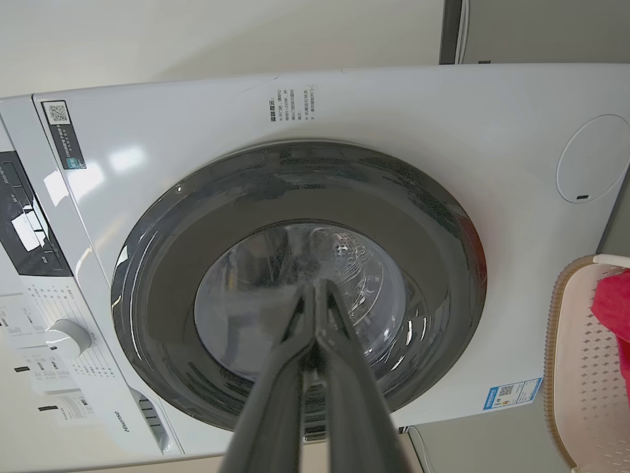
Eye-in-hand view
(1) Kindly provide the distance between point (619, 429) and the basket at (576, 367).
Solution: 107 mm
(2) What distance is the basket at (576, 367) from the camera at?
Solution: I'd say 396 mm.
(3) In this picture, how far from the camera is point (574, 89)?
Solution: 332 mm from the camera.
(4) Find the distance between point (609, 276) and the camera.
Solution: Roughly 348 mm.
